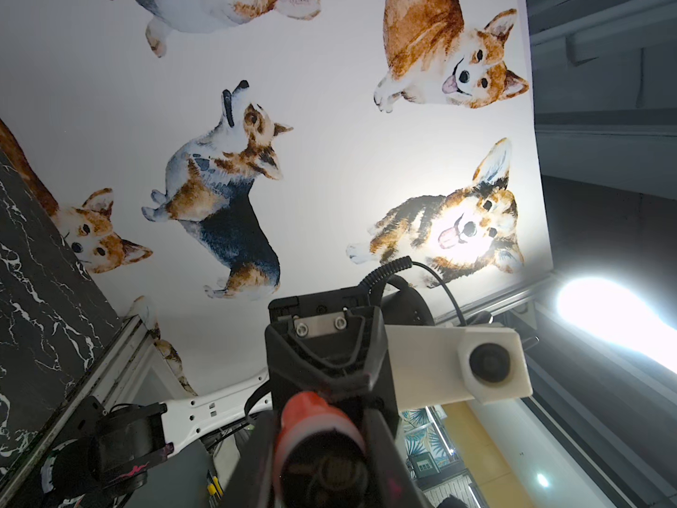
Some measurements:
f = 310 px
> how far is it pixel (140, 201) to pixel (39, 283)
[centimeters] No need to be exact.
20 cm
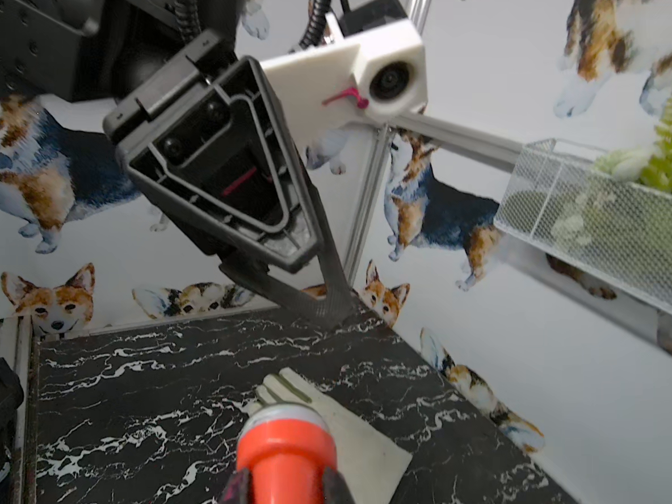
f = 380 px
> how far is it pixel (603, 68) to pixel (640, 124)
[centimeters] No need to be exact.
9 cm
